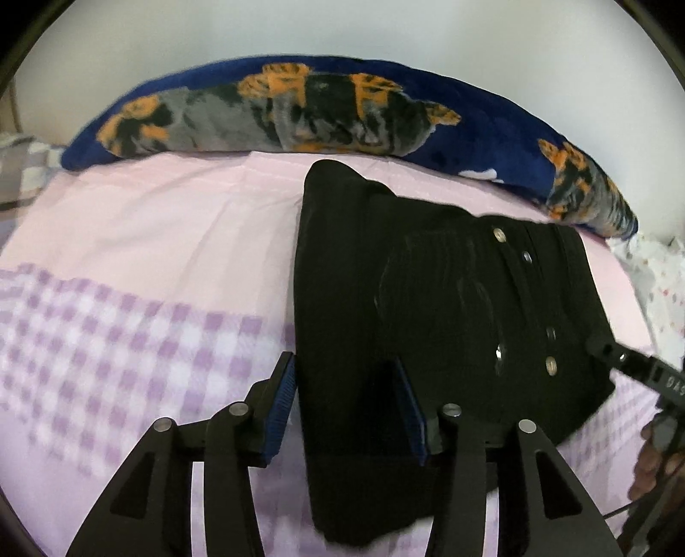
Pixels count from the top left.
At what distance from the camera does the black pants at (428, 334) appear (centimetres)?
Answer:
13.9
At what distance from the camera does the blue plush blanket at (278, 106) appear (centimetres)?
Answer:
21.4
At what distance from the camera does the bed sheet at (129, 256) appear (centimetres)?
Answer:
15.7
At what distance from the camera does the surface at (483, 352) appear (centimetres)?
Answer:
13.8
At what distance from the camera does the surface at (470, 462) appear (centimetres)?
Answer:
5.1
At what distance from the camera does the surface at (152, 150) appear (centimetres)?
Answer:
21.4
